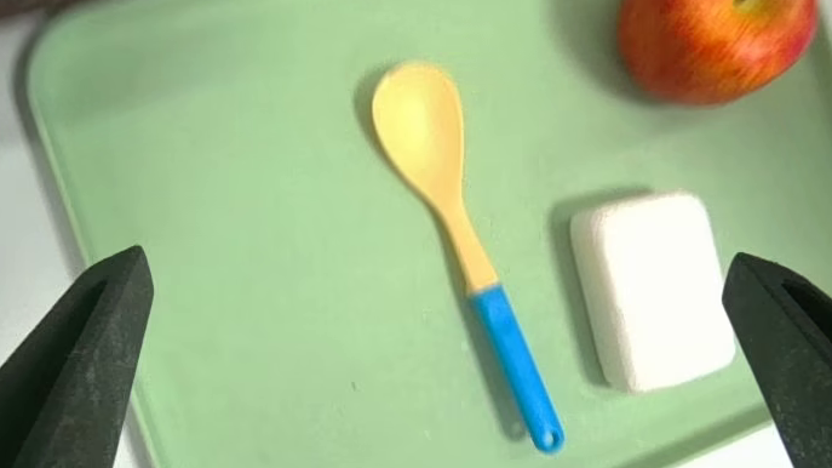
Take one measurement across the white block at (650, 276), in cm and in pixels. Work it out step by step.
Physical size ≈ 8.5 cm
Edge pixels: (632, 199), (676, 384)
Apparent size = √((676 - 632)² + (384 - 199)²) = 190 px
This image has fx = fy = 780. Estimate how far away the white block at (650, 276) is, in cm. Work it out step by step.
Distance = focal length × physical size / apparent size = 780 × 8.5 / 190 = 34.9 cm
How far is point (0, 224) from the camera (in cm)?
31.2
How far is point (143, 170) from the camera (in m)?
0.326
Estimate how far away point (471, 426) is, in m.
0.353
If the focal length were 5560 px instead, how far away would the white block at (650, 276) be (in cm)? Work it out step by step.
Distance = focal length × physical size / apparent size = 5560 × 8.5 / 190 = 248.7 cm
